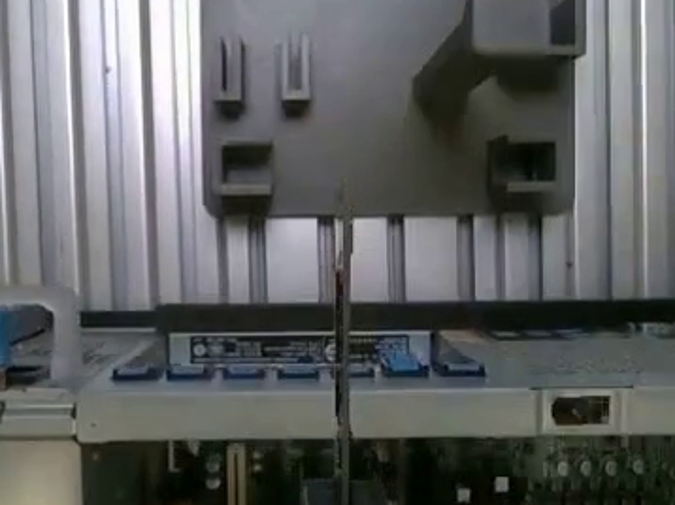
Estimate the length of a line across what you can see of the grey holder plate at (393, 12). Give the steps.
Real size ≈ 19.9 cm
Edges: (202, 15), (583, 15)
Size in pixels = 583 - 202 = 381 px
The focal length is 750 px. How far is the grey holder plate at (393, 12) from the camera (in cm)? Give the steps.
Distance = focal length × real size / size in pixels = 750 × 19.9 / 381 = 39.2 cm
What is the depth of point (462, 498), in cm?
38.8
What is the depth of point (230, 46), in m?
0.391
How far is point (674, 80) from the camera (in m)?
0.418
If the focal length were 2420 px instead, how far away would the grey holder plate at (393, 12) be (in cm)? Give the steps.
Distance = focal length × real size / size in pixels = 2420 × 19.9 / 381 = 126.4 cm
